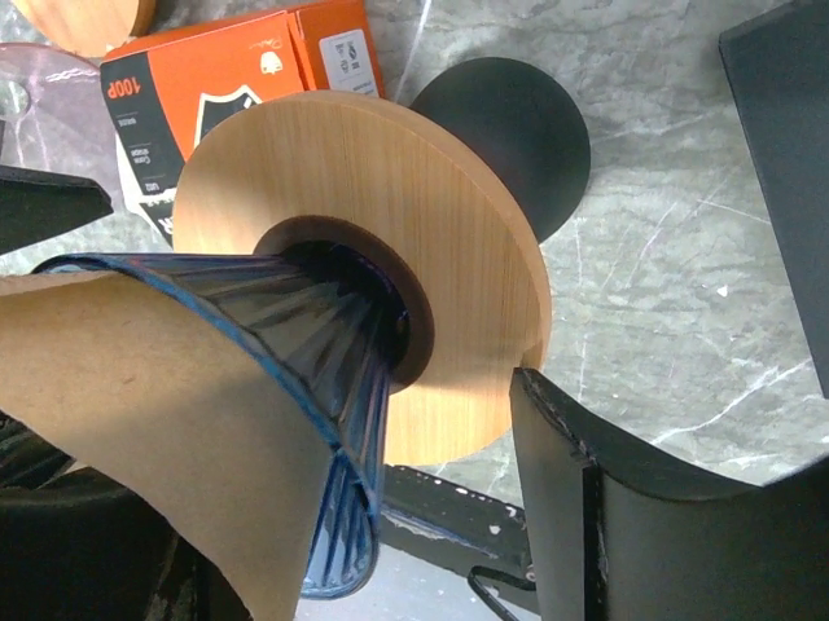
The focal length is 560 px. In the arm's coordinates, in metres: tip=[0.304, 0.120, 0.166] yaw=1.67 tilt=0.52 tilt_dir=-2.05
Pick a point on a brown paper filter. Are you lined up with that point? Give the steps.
Brown paper filter: pixel (77, 348)
Spot straight below the gripper: (431, 352)
Offset right in the image ≈ -0.017 m
Offset up in the image ≈ 0.050 m
Image right, in the arm's axes = (cos(yaw), sin(yaw)) = (cos(1.67), sin(1.67)) = (-0.099, 0.995)
Image up, in the arm's axes = (-sin(yaw), cos(yaw)) = (-0.995, -0.099)
Move = offset right * image right + offset up * image up = -0.017 * (-0.099, 0.995) + 0.050 * (-0.995, -0.099) = (-0.048, -0.022) m
Goal = tip + move = (0.304, 0.120) + (-0.048, -0.022) = (0.256, 0.098) m
Length of the move = sqrt((-0.048)^2 + (-0.022)^2) = 0.053 m
Lined up (within 0.02 m)? 0.053 >= 0.02, so no
